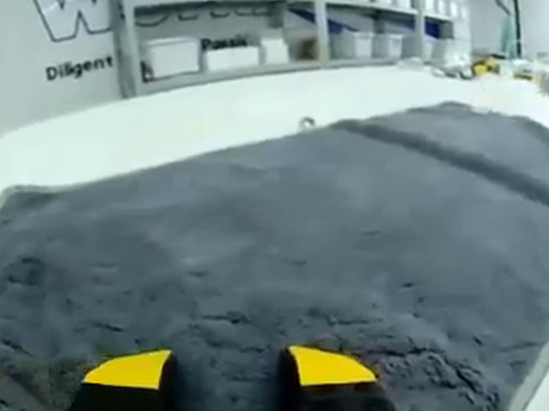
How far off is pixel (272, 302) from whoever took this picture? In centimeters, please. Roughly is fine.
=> 16 centimeters
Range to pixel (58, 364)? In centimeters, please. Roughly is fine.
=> 12 centimeters
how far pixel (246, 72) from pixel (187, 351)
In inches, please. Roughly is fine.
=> 105 inches
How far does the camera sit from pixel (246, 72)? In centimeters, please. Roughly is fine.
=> 256 centimeters
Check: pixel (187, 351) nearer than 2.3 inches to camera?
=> no
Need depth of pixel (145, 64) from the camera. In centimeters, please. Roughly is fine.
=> 222 centimeters
